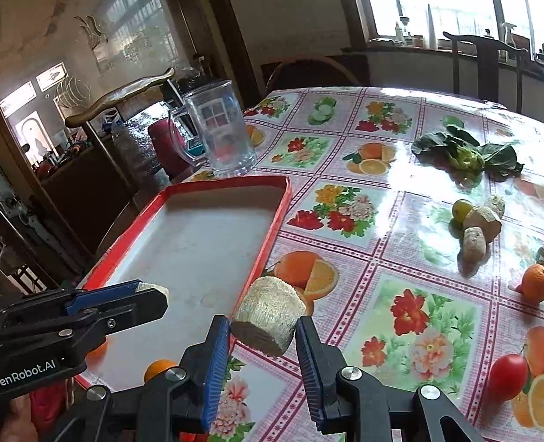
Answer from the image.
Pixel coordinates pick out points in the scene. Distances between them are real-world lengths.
| measured distance the spot at <112, 122> to the spot at <277, 48> | 47 in. |
| camera range to the spot at <272, 369> | 7 in. |
| distance from camera to the spot at <112, 122> | 45 in. |
| depth of the spot at <343, 62> | 57 in. |
| the spot at <180, 289> depth from viewpoint | 10 in. |
